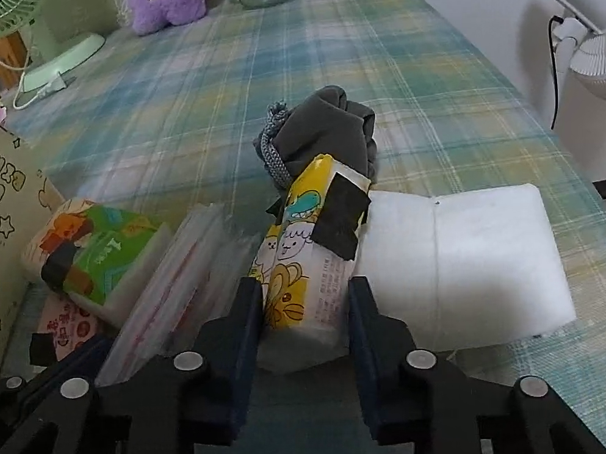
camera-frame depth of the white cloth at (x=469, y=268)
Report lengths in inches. 4.8 inches
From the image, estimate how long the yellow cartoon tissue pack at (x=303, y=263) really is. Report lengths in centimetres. 8.0 centimetres
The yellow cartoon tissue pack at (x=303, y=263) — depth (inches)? 4.4 inches
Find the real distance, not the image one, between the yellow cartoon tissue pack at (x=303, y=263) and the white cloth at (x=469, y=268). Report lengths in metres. 0.059 metres
